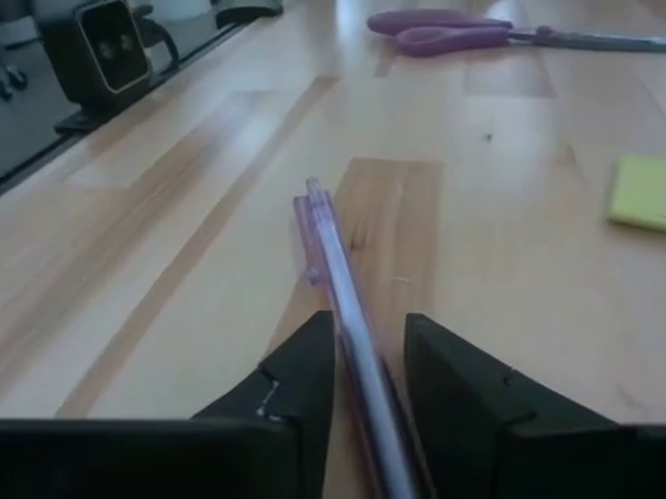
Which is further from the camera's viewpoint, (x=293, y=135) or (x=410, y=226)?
(x=293, y=135)

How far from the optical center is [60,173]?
0.235 m

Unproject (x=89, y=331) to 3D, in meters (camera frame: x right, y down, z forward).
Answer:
(-0.081, 0.027, 0.148)

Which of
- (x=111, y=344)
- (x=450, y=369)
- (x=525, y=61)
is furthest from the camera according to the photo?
(x=525, y=61)

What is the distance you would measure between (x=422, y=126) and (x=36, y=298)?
0.628 ft

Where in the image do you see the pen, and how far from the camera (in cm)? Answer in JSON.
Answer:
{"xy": [347, 300], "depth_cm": 14.2}

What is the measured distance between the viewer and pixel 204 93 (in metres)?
0.303

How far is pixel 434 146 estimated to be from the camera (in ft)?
0.721

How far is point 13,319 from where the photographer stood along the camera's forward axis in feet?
0.511

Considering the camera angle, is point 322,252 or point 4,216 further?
point 4,216

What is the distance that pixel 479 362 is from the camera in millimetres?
78

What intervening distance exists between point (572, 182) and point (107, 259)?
19.2cm

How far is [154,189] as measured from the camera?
21.7cm

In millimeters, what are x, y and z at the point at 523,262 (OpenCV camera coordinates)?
(65, 5, 155)

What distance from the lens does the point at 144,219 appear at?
19.8cm

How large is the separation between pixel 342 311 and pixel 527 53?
26.1 centimetres

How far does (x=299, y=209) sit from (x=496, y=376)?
0.128 metres

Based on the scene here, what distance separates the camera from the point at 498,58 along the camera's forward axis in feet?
0.998
